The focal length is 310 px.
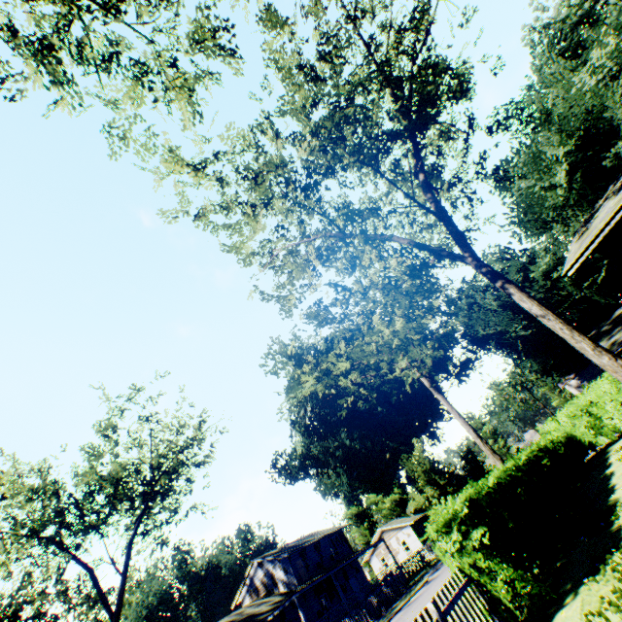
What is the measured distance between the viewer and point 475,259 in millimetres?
13883

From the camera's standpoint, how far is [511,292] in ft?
41.8

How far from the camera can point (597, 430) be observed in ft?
62.2

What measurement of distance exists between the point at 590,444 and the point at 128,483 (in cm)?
4059

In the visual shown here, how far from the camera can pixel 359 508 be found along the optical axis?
61.5 metres

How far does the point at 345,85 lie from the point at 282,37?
344 cm

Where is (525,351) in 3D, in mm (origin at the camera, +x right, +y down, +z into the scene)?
(36736, 6914, 53312)

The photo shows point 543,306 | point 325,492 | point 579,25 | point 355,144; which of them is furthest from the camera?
point 325,492

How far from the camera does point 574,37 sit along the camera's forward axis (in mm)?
28094

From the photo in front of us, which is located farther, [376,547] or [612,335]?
[376,547]

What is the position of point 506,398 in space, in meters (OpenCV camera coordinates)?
(39.79, 17.87, 63.19)

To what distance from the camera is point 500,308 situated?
4928 cm

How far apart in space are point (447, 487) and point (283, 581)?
3077 centimetres

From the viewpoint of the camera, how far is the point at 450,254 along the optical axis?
14.6 meters

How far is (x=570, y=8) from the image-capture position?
29016 millimetres

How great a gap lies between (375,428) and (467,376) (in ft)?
65.1

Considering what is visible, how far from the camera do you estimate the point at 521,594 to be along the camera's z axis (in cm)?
600

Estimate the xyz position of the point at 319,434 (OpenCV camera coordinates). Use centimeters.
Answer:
(106, 1589, 3988)

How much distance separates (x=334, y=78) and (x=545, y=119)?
31189 millimetres

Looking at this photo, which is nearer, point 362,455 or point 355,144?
point 355,144

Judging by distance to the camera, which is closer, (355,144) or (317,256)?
(355,144)

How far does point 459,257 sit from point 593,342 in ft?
19.1

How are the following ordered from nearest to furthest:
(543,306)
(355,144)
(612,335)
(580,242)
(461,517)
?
(461,517) → (580,242) → (543,306) → (355,144) → (612,335)
